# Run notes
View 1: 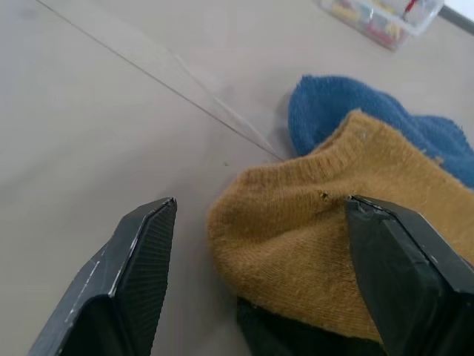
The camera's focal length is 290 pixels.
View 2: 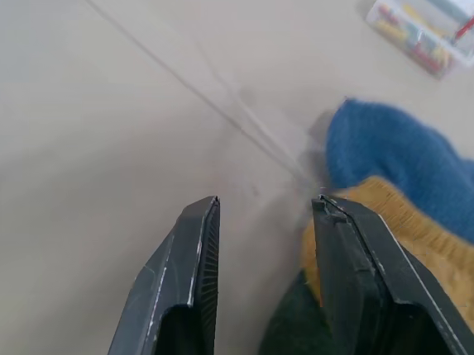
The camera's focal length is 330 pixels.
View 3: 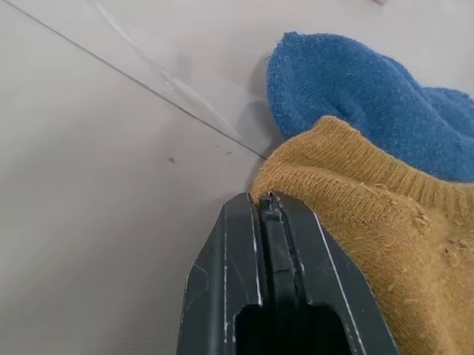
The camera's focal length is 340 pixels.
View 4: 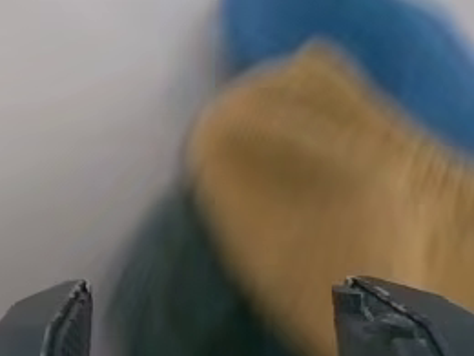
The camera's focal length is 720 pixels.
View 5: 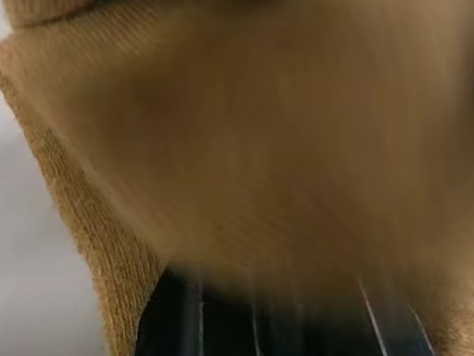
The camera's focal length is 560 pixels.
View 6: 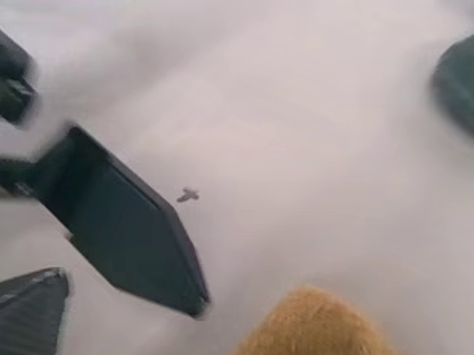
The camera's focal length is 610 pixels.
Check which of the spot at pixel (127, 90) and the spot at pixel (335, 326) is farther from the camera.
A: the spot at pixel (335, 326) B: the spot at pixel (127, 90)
B
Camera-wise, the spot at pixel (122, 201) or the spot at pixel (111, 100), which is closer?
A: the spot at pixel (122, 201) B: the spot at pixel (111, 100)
A
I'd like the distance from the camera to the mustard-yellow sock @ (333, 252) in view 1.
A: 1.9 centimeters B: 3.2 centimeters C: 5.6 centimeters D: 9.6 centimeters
D
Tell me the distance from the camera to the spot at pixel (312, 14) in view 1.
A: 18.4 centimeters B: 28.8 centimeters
B
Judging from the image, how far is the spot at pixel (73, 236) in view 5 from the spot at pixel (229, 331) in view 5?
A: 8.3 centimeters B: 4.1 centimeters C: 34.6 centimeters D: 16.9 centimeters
B
